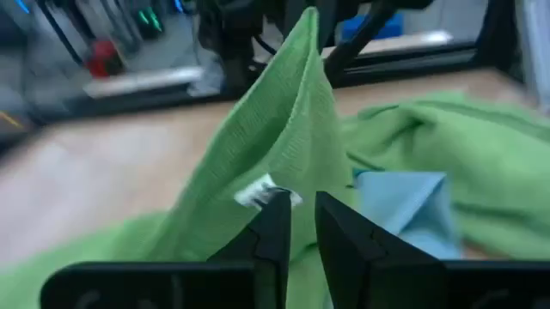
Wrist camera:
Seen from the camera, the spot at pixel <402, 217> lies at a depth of 173 mm.
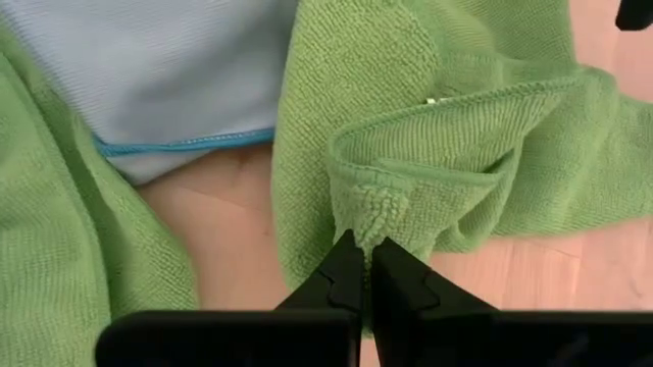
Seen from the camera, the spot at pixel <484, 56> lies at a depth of 178 mm.
